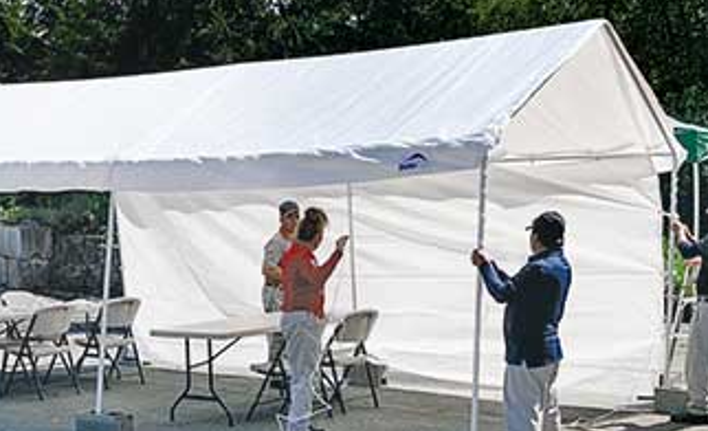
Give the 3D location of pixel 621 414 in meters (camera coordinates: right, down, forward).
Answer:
(2.10, 1.57, 10.80)

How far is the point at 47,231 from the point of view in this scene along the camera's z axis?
21.9 meters

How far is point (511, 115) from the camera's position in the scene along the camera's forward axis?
8.41 m

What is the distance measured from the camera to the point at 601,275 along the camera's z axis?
39.5ft

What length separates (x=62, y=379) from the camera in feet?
41.6

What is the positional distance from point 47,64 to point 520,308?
21.0 m

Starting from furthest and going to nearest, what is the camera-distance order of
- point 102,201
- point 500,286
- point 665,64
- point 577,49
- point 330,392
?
1. point 665,64
2. point 102,201
3. point 330,392
4. point 577,49
5. point 500,286

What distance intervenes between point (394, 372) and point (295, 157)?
4.27 m

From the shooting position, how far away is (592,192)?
1178 centimetres

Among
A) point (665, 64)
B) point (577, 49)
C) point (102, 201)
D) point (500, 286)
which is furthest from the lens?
point (665, 64)

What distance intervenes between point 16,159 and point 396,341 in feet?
13.9

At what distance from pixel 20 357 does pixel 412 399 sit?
342 centimetres

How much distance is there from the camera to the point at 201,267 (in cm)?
1361

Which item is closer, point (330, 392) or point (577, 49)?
point (577, 49)

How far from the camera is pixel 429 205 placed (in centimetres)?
1261

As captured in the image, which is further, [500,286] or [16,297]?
[16,297]

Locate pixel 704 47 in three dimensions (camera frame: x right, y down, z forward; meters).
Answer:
(7.32, -3.52, 28.98)

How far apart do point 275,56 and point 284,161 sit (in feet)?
53.8

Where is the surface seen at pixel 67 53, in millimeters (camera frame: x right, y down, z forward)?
(-5671, -3202, 26432)

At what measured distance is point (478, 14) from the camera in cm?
2533

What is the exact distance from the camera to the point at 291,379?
9.32 m

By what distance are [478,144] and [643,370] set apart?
4378mm

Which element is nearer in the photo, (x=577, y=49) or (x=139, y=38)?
(x=577, y=49)
